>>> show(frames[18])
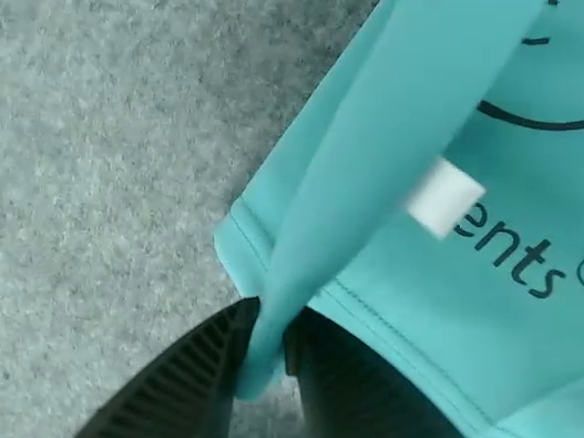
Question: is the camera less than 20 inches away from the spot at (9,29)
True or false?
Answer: True.

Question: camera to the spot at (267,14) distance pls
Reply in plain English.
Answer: Looks like 7.5 inches.

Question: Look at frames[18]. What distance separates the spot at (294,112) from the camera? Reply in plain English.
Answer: Roughly 7.6 inches from the viewpoint.

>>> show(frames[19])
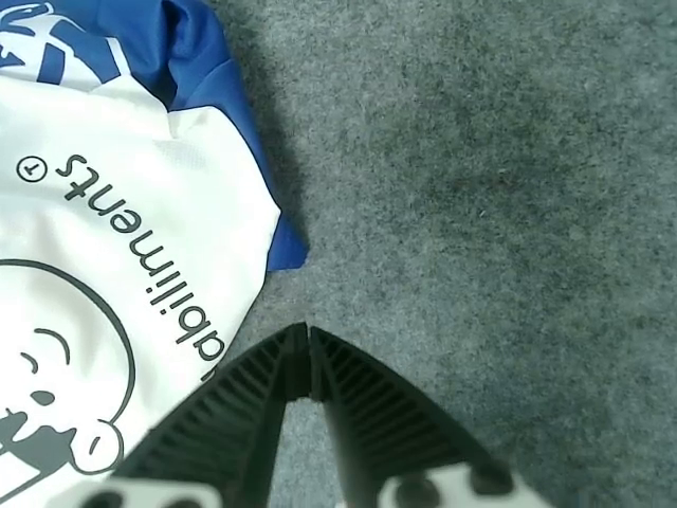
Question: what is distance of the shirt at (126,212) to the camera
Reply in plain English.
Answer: The shirt at (126,212) sits about 8.4 inches away.

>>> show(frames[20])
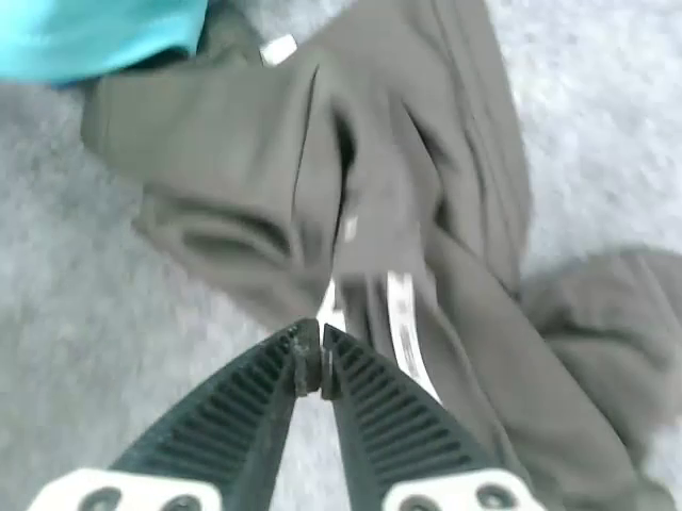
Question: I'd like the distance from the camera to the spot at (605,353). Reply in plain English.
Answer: 8.5 inches, roughly.

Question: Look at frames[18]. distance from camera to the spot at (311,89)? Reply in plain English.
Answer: It's roughly 7.5 inches from the lens.

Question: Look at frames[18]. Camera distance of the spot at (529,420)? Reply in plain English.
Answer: About 6.7 inches.

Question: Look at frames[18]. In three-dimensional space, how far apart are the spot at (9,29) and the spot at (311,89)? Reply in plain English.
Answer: That's roughly 5.6 inches.

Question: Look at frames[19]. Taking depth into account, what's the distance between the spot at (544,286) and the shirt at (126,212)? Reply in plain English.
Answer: Estimated: 8.0 inches.

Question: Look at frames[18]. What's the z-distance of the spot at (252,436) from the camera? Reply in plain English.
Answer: 8.7 inches.

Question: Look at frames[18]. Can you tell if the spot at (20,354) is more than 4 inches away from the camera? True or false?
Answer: True.

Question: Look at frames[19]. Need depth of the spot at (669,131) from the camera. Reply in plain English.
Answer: It's about 9.3 inches away.

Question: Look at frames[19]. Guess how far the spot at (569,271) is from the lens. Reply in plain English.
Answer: The depth is 9.5 inches.

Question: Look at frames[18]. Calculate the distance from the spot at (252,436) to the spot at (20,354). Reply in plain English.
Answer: Close to 5.0 inches.

